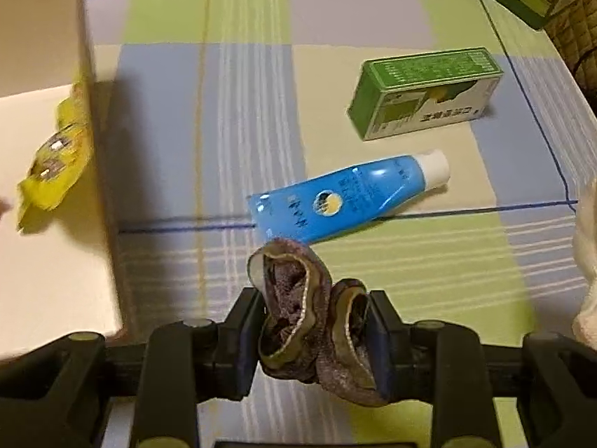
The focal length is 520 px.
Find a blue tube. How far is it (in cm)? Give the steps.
Pixel: (351, 196)
Edges: (255, 227), (449, 170)
Span in the image = sqrt((449 - 255)^2 + (227 - 170)^2) = 202 px
Physical span ≈ 14.0 cm
Depth = focal length * physical span / span in the image = 520 * 14.0 / 202 = 36.0 cm
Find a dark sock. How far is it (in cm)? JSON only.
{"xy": [308, 325], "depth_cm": 13.4}
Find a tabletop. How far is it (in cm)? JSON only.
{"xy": [260, 66], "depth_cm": 42.1}
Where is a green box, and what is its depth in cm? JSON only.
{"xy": [423, 92], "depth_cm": 37.0}
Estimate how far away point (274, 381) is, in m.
0.282
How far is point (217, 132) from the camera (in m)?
0.375
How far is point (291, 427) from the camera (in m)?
0.267
